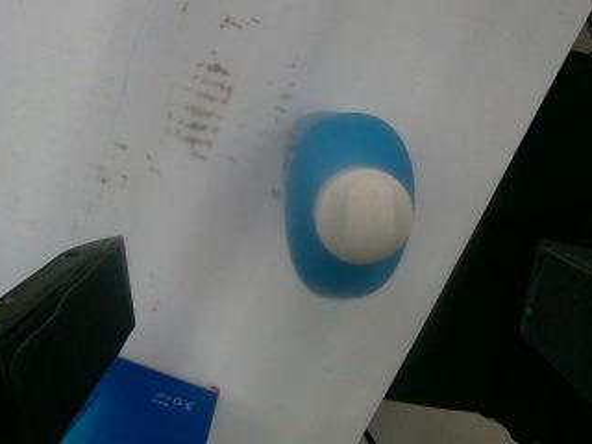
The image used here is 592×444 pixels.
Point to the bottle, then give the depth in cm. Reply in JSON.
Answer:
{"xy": [306, 230], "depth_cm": 15.3}

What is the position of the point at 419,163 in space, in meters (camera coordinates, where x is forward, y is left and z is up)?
(0.322, -0.097, 0.046)

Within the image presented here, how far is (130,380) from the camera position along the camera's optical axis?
1.090 ft

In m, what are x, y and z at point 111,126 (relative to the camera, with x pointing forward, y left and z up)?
(0.306, 0.143, 0.074)

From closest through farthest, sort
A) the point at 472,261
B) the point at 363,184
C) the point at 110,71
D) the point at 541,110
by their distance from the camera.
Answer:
the point at 363,184, the point at 110,71, the point at 541,110, the point at 472,261

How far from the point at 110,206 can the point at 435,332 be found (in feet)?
1.27

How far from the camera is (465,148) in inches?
12.61

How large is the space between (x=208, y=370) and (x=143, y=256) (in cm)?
11.9

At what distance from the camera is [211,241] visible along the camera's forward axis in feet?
1.08

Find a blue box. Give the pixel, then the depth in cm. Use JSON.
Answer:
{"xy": [143, 407], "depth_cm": 31.1}

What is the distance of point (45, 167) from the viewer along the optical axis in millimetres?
311

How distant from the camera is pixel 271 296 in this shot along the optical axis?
343 mm

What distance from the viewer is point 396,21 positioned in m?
0.30

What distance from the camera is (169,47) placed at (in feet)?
0.97

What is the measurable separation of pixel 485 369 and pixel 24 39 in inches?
23.03

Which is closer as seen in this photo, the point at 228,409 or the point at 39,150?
the point at 39,150

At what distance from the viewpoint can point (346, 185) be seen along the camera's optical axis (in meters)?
0.13

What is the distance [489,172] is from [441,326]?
0.23m

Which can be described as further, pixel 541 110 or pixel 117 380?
pixel 541 110
